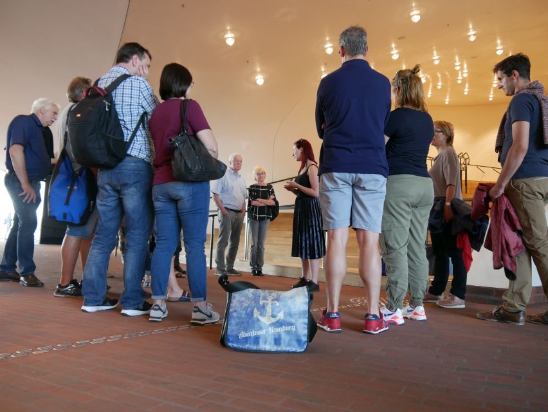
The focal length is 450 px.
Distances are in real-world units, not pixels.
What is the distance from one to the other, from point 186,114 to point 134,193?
653mm

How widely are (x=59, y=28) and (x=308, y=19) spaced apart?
529 cm

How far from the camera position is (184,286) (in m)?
5.00

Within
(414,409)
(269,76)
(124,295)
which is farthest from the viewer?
(269,76)

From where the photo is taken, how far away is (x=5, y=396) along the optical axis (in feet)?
4.80

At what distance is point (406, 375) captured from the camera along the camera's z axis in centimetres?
186

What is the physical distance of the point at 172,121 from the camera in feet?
9.32

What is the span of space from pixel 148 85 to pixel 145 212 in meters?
0.86

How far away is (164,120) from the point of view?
113 inches

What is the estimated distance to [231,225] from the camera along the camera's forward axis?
6.84m

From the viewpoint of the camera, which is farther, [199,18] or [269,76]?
[269,76]

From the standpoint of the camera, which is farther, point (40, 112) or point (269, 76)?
point (269, 76)

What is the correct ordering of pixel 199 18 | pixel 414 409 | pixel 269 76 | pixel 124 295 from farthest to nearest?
pixel 269 76 > pixel 199 18 > pixel 124 295 > pixel 414 409

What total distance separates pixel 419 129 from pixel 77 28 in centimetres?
857

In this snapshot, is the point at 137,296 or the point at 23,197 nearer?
the point at 137,296

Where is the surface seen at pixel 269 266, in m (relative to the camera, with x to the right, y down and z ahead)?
(-0.07, 0.99, 7.45)

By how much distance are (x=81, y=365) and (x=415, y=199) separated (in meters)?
2.29

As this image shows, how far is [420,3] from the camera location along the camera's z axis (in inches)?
384

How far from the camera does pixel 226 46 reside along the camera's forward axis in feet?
37.6

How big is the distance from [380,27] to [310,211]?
7593mm

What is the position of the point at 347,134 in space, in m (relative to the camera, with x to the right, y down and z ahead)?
(0.44, -0.43, 2.69)

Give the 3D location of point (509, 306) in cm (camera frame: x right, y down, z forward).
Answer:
(172, 74, 332)

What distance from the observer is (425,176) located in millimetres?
3203
